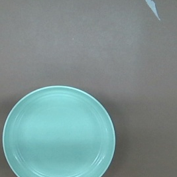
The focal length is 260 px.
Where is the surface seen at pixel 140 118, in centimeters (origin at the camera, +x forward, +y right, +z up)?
(48.0, 9.4, -5.5)

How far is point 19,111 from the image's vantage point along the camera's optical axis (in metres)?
0.445

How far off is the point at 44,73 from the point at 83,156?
168 mm

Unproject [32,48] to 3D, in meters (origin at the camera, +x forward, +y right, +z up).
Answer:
(0.455, -0.101, 0.072)

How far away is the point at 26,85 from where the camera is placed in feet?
1.505

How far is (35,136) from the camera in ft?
1.518

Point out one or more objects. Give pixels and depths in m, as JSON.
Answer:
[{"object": "green plate", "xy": [58, 140], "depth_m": 0.467}]

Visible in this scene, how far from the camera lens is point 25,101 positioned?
1.453ft

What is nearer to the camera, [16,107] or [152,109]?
[16,107]

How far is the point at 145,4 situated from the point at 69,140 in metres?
0.271

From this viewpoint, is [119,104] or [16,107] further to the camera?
[119,104]

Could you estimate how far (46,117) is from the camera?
462mm

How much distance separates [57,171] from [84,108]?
0.129 meters

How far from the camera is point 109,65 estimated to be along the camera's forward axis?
0.469 metres

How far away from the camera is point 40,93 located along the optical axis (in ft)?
1.470

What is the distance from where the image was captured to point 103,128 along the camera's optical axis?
1.517ft

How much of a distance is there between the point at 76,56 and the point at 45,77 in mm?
67
